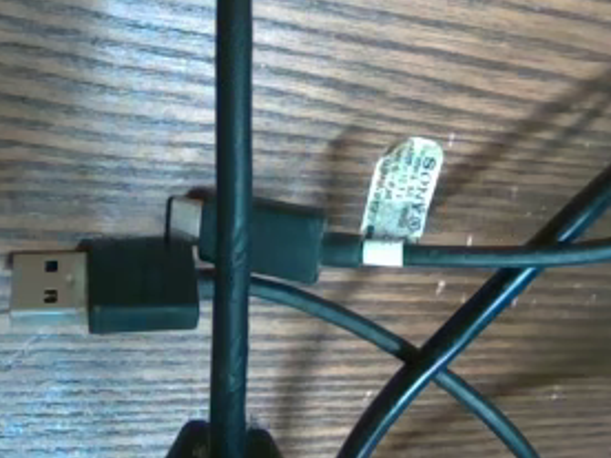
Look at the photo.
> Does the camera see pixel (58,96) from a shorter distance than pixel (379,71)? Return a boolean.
True
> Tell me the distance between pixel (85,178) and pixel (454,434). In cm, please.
10.2 centimeters
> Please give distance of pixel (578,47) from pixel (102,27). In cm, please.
9.7 centimeters
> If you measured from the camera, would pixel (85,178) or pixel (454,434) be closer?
Pixel (85,178)
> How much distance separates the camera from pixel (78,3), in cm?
11.1 centimeters
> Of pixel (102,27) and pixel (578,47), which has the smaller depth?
Pixel (102,27)
